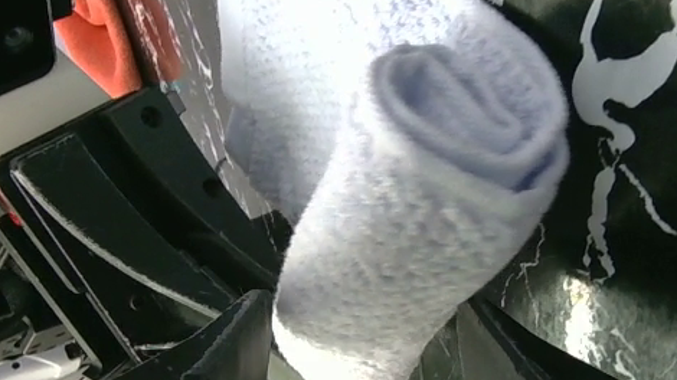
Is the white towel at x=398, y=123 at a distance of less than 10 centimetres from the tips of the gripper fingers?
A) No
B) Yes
B
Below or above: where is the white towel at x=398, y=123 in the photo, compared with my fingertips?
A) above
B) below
A
